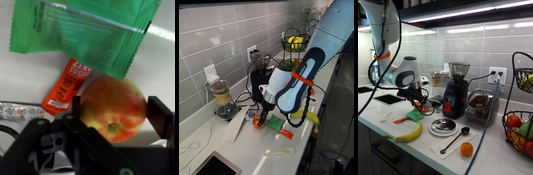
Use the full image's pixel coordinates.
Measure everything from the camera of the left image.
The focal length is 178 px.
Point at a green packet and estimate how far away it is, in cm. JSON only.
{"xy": [79, 32], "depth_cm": 12.3}
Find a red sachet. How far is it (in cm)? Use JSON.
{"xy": [66, 87], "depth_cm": 18.0}
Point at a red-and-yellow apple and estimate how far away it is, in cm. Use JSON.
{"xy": [113, 97], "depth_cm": 14.9}
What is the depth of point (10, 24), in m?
0.143
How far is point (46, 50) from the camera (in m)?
0.137
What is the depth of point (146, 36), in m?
0.163
